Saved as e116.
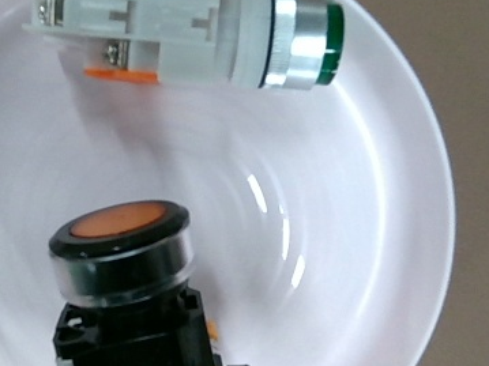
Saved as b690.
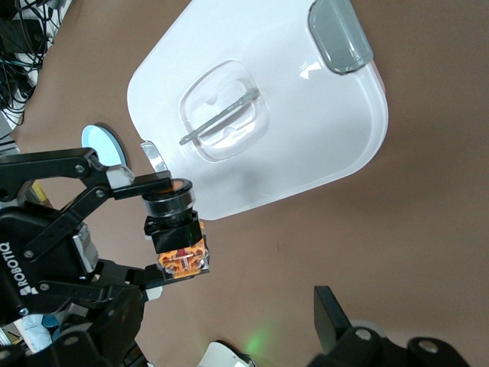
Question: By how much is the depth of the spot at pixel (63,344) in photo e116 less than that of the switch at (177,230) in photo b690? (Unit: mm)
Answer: 137 mm

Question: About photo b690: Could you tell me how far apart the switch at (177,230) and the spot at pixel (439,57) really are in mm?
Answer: 343 mm

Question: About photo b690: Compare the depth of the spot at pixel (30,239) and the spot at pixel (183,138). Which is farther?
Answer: the spot at pixel (183,138)

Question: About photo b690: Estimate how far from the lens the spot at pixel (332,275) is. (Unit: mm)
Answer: 539 mm

